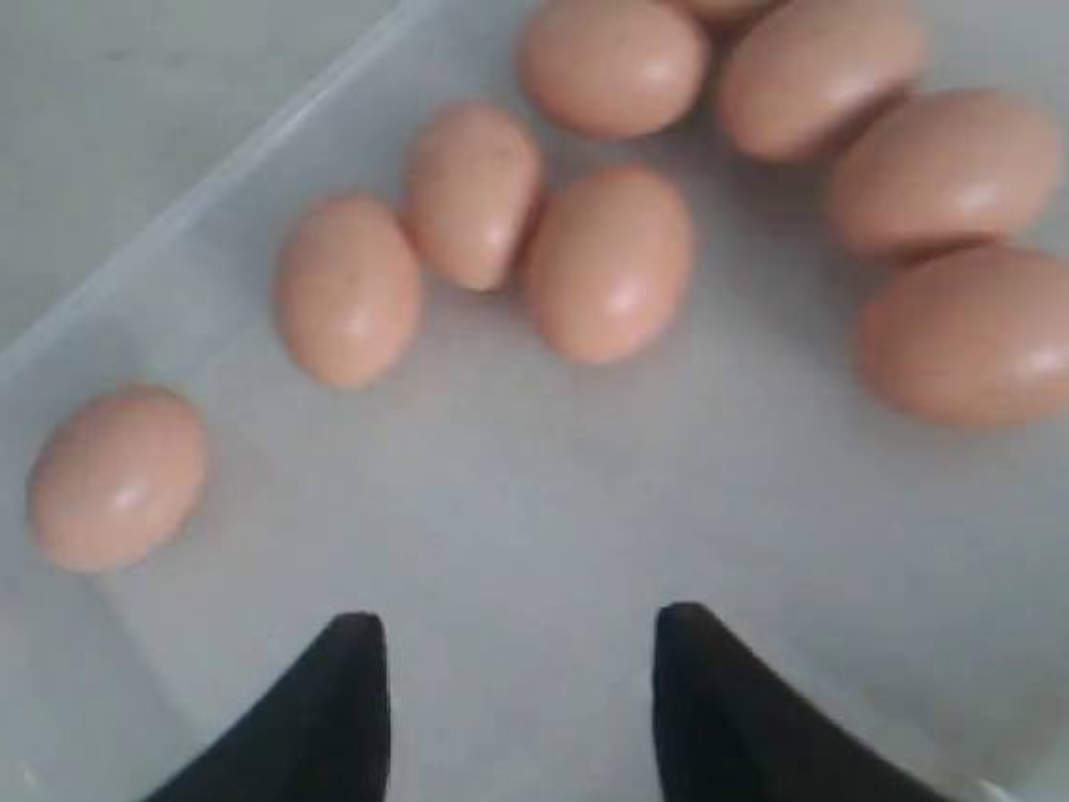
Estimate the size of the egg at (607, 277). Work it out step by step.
Real size ≈ 5.2 cm
Opposite edges: (607, 171), (607, 363)
Size in pixels = 363 - 171 = 192 px
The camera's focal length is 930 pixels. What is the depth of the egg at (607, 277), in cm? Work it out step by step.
Depth = focal length × real size / size in pixels = 930 × 5.2 / 192 = 25.2 cm
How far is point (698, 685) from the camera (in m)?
0.10
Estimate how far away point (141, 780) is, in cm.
27.7
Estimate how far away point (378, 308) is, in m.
0.25
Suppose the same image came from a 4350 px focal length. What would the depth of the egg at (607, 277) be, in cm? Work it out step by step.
Depth = focal length × real size / size in pixels = 4350 × 5.2 / 192 = 117.8 cm
